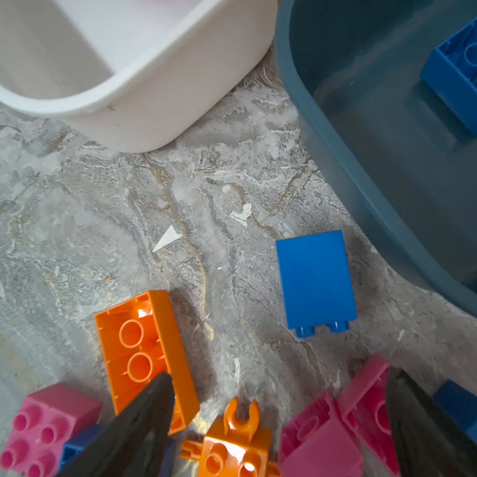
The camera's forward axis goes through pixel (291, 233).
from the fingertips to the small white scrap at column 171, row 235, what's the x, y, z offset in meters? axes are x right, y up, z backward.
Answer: (-0.063, 0.049, -0.070)
